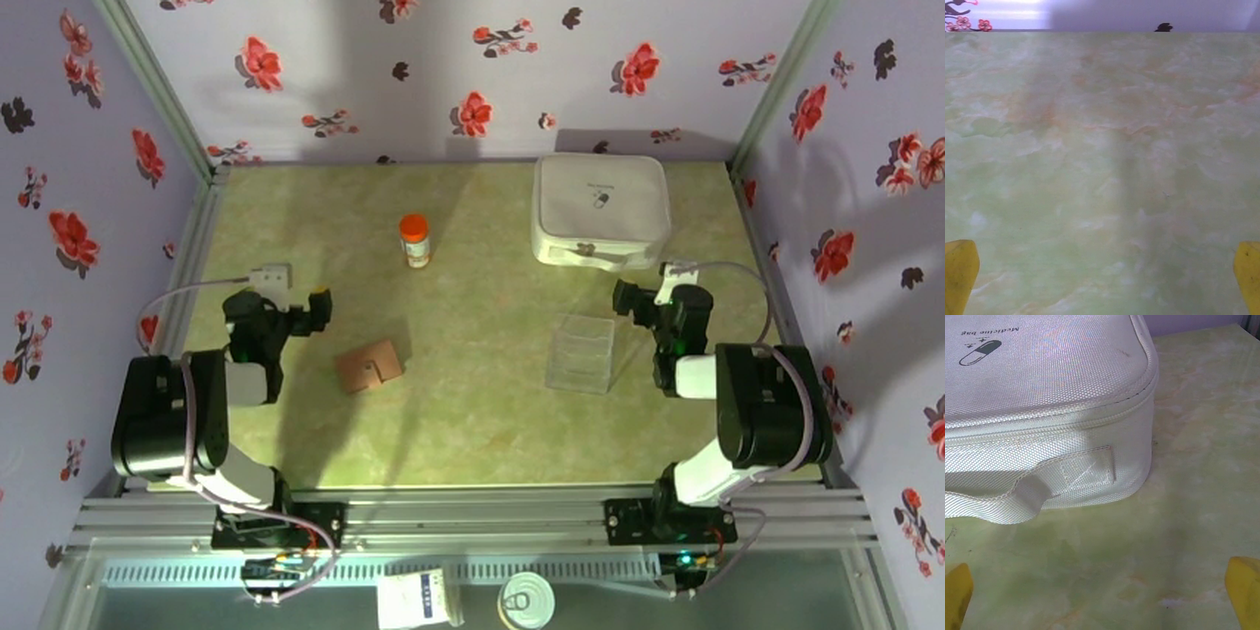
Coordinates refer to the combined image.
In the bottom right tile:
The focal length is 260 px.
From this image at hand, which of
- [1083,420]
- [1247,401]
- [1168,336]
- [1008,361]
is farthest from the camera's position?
[1168,336]

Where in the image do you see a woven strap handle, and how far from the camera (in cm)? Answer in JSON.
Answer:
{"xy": [1006, 502], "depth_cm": 14.3}

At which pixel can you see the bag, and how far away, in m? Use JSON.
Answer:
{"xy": [1013, 413], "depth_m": 0.130}

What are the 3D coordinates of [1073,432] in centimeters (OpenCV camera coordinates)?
(-1.5, -2.1, 13.5)

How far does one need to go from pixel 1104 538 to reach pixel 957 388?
5.45 inches

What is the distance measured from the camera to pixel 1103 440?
0.470 feet

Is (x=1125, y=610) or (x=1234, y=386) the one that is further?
(x=1234, y=386)

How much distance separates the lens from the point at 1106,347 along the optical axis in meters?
0.164

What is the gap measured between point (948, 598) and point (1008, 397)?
10.4 centimetres

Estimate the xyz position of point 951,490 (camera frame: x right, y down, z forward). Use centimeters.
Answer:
(-9.8, 1.2, 16.2)

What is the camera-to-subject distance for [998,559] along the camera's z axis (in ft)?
0.576

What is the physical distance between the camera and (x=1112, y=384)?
0.437 feet

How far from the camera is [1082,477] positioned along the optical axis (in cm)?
16.5

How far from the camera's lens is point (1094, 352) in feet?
0.529

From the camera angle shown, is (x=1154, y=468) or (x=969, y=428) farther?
(x=1154, y=468)

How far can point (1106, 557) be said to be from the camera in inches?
6.70

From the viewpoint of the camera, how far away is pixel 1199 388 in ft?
0.947

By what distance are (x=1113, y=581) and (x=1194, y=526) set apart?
0.222 feet

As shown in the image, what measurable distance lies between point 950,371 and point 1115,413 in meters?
0.131
